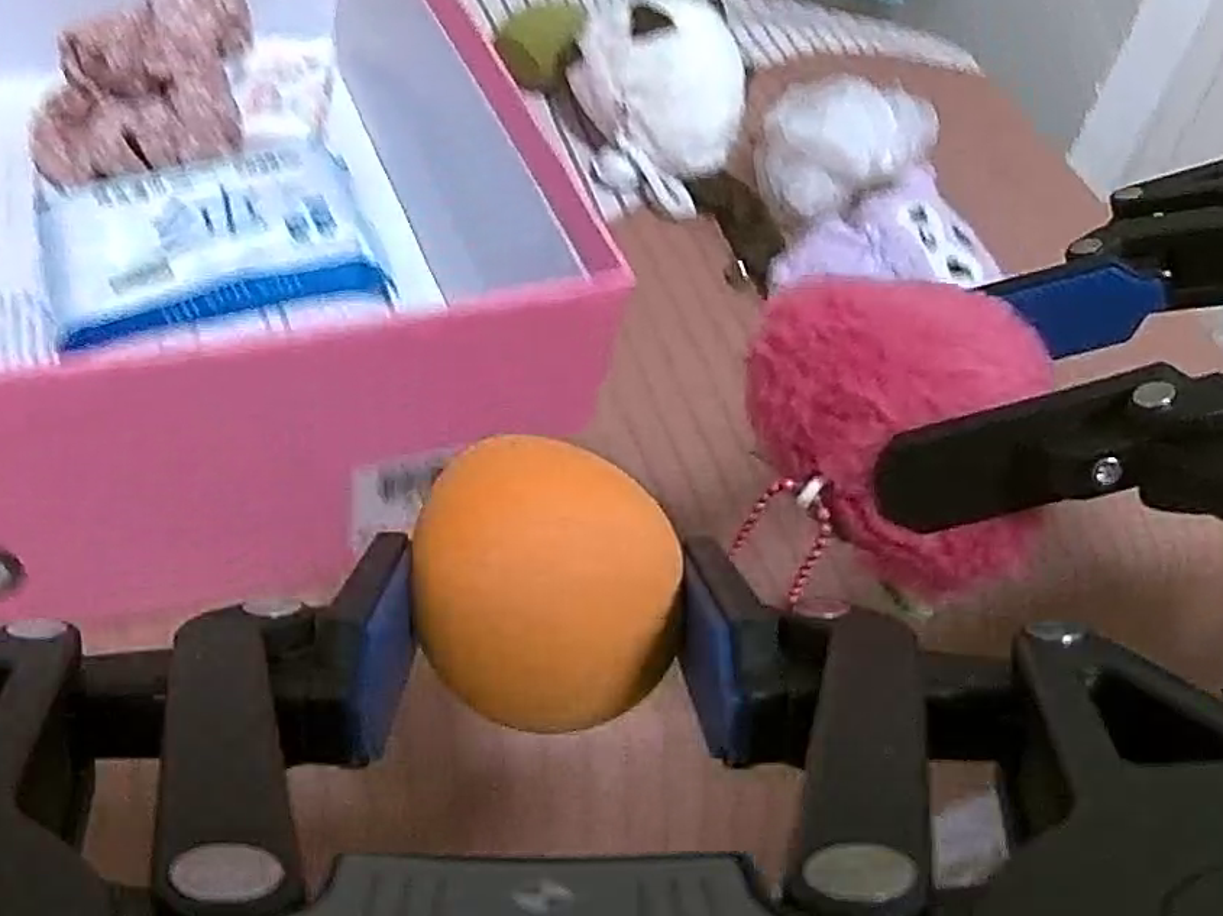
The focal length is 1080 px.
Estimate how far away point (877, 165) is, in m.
0.46
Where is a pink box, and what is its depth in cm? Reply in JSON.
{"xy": [206, 469], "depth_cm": 25.0}
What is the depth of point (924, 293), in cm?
19.7
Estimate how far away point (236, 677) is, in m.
0.09
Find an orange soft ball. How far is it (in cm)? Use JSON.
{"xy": [543, 562], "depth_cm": 13.0}
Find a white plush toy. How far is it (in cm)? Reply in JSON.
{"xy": [656, 78], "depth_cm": 45.3}
